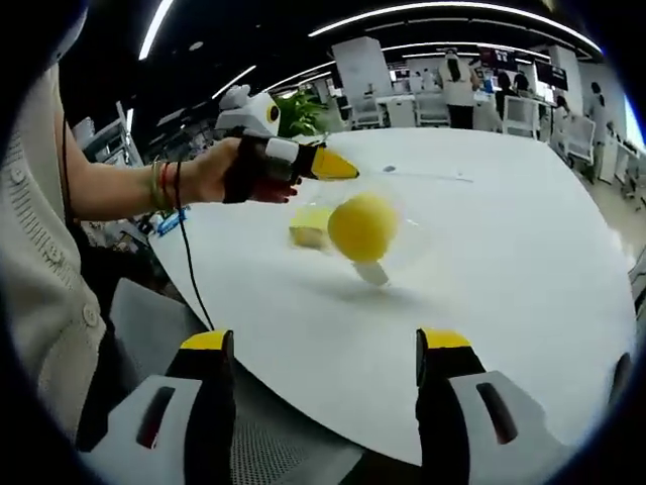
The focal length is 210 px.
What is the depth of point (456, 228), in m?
0.34
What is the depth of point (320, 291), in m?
0.33
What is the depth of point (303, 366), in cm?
23.6
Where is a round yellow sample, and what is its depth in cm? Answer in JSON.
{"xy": [361, 226], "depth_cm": 23.1}
